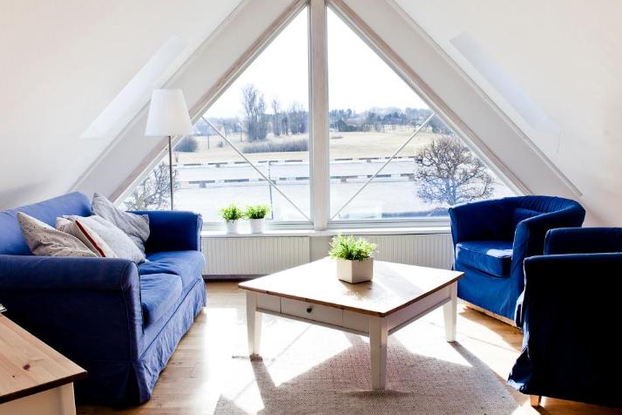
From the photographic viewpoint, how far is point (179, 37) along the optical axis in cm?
457

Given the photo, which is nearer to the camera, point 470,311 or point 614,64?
point 614,64

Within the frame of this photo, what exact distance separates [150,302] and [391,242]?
253 centimetres

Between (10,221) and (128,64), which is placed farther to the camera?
(128,64)

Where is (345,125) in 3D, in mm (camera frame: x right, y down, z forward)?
(294, -705, 5362)

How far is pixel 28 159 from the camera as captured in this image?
3812mm

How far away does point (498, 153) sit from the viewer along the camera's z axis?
17.1ft

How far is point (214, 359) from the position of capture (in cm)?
364

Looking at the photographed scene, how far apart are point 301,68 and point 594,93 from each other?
2.52 m

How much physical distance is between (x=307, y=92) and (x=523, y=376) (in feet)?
10.2

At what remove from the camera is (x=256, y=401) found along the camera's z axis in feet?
10.2

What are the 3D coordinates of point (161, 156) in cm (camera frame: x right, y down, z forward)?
(-126, -43, 527)

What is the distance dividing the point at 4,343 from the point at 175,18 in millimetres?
2513

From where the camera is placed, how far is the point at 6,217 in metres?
3.40

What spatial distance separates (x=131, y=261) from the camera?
296 cm

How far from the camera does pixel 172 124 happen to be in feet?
15.0

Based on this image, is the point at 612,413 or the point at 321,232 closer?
the point at 612,413

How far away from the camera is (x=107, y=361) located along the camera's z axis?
301cm

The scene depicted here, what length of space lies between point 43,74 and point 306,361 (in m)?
2.07

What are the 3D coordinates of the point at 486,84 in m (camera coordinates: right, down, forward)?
(1.38, -0.97, 4.92)

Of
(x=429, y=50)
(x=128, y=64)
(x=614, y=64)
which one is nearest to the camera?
(x=614, y=64)

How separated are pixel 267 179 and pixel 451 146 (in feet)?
5.28

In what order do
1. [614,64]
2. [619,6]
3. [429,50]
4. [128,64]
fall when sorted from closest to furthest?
1. [619,6]
2. [614,64]
3. [128,64]
4. [429,50]
